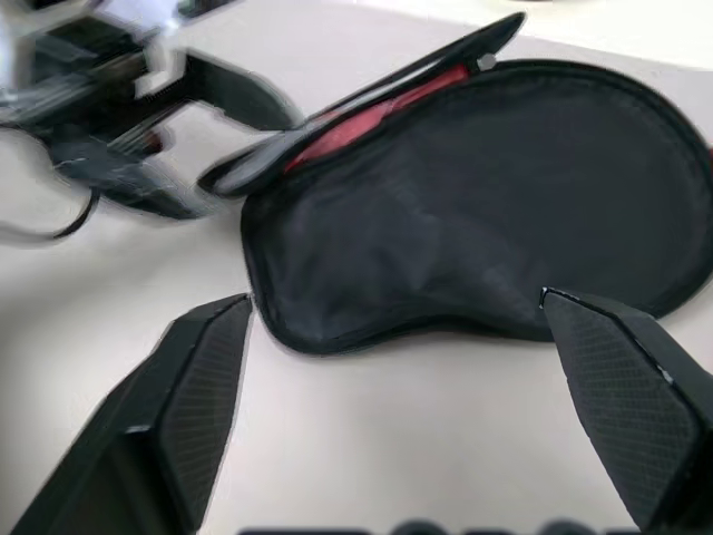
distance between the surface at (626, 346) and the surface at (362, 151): 10in
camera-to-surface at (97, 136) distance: 8in
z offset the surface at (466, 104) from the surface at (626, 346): 9in
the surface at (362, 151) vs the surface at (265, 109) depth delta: 2in
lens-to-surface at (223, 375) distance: 3in
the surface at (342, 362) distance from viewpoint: 9in
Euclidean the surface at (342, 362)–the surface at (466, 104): 8in
